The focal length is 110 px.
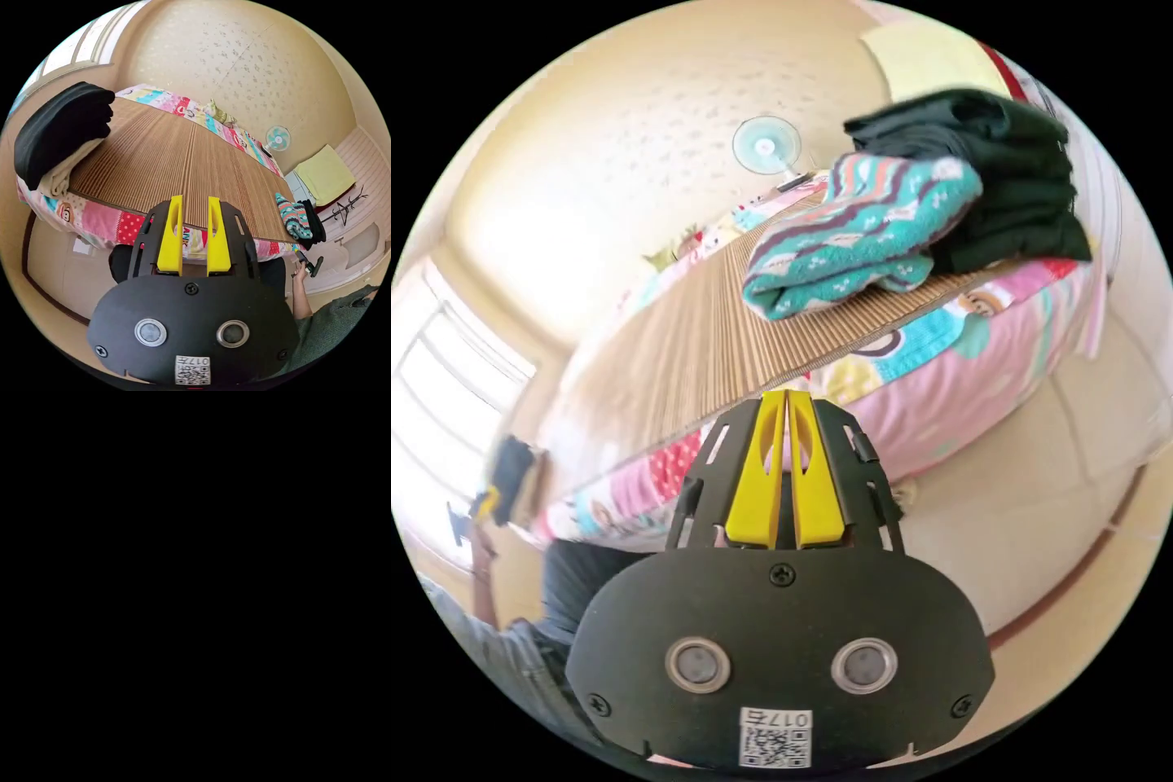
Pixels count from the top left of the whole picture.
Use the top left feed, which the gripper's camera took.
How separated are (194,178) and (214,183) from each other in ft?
0.406

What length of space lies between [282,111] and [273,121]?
25.0 cm

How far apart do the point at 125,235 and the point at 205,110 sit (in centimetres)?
163.6

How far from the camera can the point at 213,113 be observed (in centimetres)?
126.1

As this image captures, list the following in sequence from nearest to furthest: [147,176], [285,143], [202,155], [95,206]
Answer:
[95,206] → [147,176] → [202,155] → [285,143]

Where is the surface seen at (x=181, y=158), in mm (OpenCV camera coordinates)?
(-83, -222, 591)

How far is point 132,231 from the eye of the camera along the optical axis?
325 mm

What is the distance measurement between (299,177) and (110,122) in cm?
320.8

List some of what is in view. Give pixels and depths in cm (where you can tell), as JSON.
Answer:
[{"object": "folded knitted sweater", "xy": [291, 219], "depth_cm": 73.9}, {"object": "fan", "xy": [278, 138], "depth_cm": 138.5}, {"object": "coat rack", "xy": [346, 208]}, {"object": "bamboo mat", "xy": [183, 163], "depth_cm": 58.0}, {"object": "yellow-green cloth", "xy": [324, 175]}]

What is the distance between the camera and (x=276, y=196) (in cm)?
94.6

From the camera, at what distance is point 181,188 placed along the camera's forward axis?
1.618 feet

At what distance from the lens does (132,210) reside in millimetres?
352

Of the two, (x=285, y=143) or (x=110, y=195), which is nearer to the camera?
(x=110, y=195)

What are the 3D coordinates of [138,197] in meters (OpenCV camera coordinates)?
(-0.211, -0.009, 0.385)

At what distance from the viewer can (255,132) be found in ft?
5.528

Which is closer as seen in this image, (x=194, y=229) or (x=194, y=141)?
(x=194, y=229)

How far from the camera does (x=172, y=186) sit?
1.551 ft

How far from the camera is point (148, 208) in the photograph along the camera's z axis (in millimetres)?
379
